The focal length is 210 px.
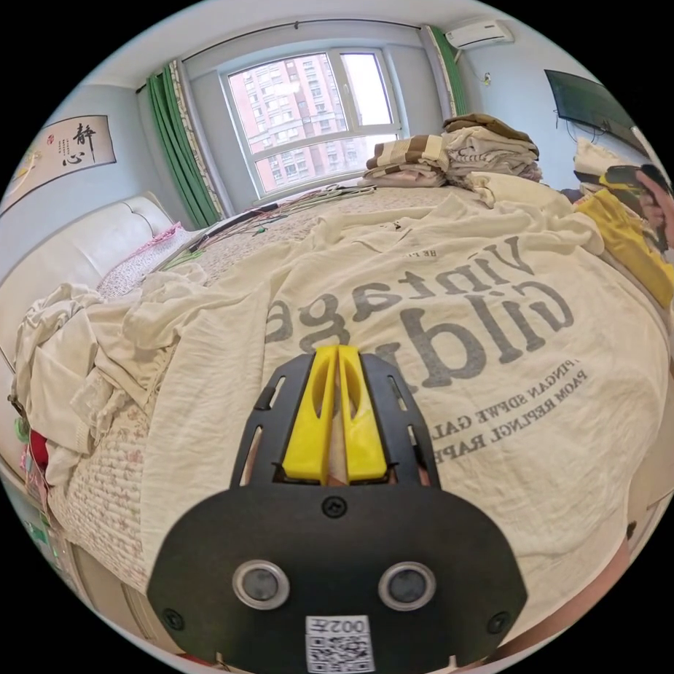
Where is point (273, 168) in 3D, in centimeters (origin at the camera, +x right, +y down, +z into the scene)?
(-75.1, -197.1, 188.4)

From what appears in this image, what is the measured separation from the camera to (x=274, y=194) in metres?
1.924

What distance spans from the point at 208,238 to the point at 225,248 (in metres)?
0.545

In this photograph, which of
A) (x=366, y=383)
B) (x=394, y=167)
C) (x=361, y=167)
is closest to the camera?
(x=366, y=383)

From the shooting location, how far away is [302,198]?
87.4 centimetres

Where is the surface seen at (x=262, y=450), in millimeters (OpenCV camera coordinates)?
(-27, 40, 64)

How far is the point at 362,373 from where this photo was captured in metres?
0.101

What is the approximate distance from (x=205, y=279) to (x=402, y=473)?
1.631 ft

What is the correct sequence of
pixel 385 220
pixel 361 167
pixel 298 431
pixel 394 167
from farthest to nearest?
pixel 361 167 → pixel 394 167 → pixel 385 220 → pixel 298 431

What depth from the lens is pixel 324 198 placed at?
755 millimetres

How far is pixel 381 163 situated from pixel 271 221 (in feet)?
1.751

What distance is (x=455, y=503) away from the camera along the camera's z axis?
0.041 metres

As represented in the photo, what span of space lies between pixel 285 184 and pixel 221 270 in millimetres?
2328

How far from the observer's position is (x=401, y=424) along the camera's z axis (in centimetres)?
7.3

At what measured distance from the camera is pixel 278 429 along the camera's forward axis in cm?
7.2

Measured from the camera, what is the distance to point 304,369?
101 mm

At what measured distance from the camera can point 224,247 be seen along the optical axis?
627 mm

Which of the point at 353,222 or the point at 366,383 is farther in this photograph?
the point at 353,222

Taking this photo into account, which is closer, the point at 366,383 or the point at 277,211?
the point at 366,383

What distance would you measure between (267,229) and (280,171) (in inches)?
82.30

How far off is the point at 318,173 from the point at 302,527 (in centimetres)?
278.8

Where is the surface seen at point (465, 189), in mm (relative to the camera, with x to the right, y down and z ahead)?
(502, -590, 596)

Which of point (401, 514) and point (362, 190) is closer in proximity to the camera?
point (401, 514)
